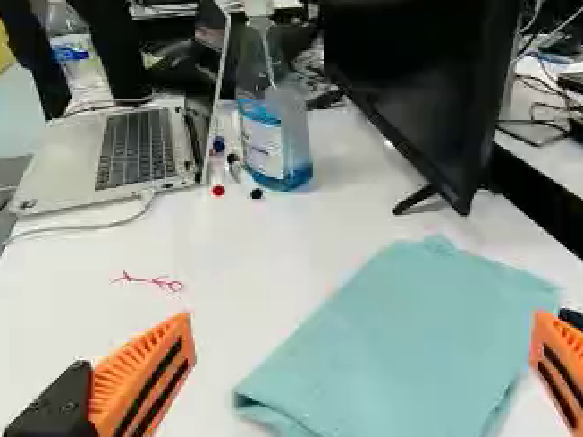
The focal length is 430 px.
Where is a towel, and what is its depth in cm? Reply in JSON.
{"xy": [410, 357], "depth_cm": 34.4}
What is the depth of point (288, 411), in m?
0.30
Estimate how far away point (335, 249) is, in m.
0.48
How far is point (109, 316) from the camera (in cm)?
40.1
